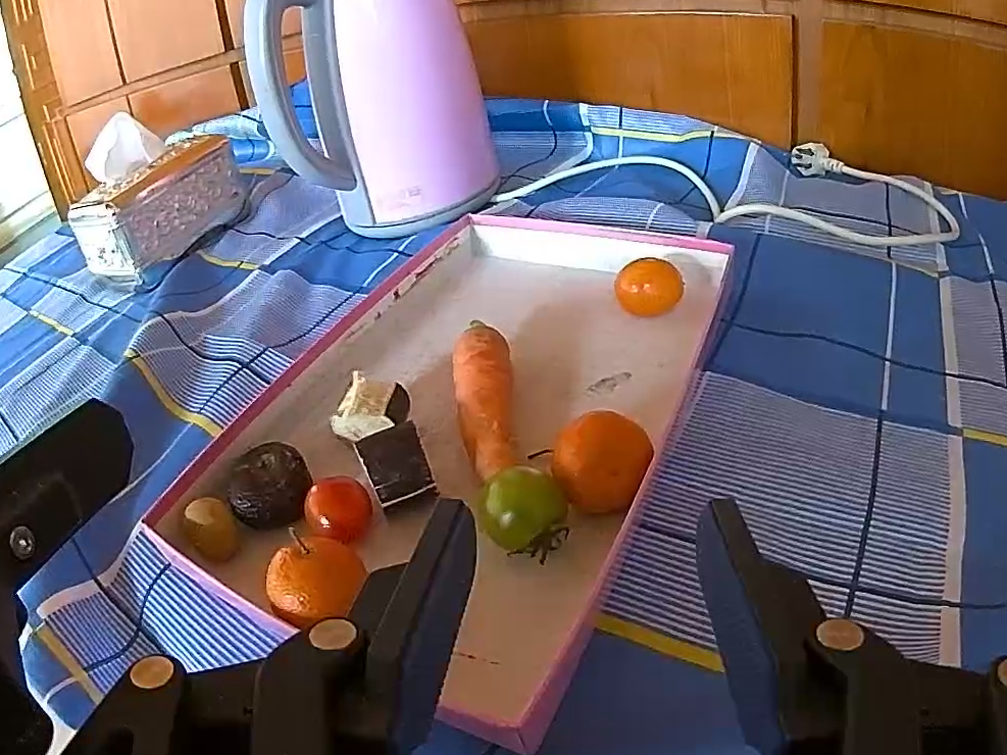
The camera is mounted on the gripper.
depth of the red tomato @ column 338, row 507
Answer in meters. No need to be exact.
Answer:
0.23 meters or so.
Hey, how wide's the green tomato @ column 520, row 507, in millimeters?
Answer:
I'd put it at 33 millimeters.
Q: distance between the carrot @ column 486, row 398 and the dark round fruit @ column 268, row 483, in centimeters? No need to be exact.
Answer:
About 10 centimeters apart.
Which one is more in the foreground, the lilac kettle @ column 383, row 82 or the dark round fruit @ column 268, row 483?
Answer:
The dark round fruit, it seems.
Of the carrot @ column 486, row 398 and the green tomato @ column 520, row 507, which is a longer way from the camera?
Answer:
That would be the carrot.
